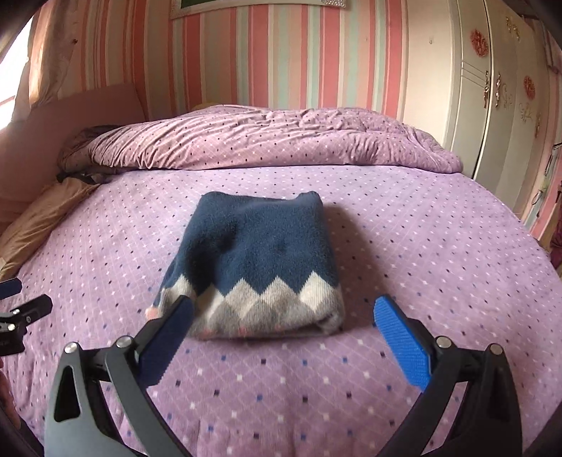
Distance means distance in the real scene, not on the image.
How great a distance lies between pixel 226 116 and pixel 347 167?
0.55 m

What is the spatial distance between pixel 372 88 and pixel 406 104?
31.8 cm

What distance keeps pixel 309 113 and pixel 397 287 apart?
34.16 inches

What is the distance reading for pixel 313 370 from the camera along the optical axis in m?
0.23

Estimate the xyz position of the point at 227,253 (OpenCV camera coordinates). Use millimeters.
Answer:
(-77, 36, 311)

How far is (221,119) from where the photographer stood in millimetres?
822

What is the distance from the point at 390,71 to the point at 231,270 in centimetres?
190.6

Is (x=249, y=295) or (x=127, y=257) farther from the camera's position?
(x=127, y=257)

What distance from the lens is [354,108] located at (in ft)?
4.36

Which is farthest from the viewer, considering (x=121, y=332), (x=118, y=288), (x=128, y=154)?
(x=128, y=154)

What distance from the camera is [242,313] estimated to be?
24.4 centimetres

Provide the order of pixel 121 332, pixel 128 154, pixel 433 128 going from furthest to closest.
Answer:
pixel 433 128 > pixel 128 154 > pixel 121 332

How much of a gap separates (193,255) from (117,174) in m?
0.94

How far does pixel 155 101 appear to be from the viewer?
143.9 cm

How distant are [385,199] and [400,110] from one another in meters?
1.44

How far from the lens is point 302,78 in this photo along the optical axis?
139.1 cm

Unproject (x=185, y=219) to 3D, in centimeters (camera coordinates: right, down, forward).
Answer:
(-24.3, -2.4, 52.4)

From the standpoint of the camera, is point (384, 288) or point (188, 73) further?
point (188, 73)

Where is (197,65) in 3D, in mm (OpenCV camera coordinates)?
(-656, -1283, 1295)

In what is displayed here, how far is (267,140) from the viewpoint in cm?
76.6

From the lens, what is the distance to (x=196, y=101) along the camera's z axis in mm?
1484

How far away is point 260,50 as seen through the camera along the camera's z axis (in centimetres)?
125.2

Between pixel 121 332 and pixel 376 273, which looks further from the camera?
pixel 376 273
